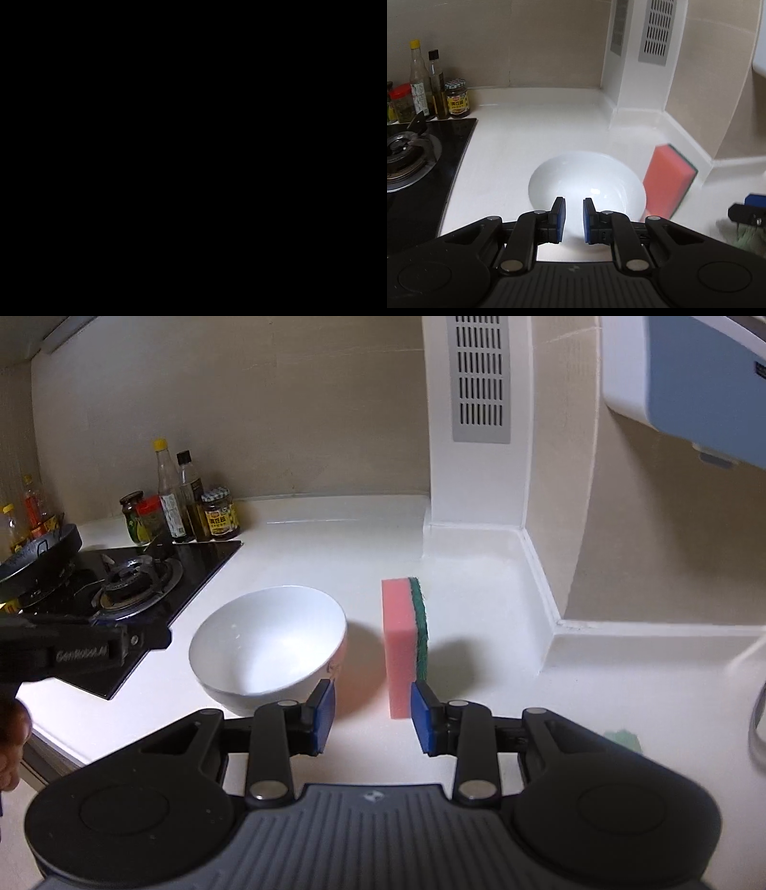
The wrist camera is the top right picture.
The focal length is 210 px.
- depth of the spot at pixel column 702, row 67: 15.5 in
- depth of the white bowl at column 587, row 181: 13.1 in
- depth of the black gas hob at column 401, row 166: 12.6 in
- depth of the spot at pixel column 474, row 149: 17.0 in
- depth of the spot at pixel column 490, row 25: 18.9 in
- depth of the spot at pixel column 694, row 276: 1.9 in
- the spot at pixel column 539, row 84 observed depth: 24.5 in
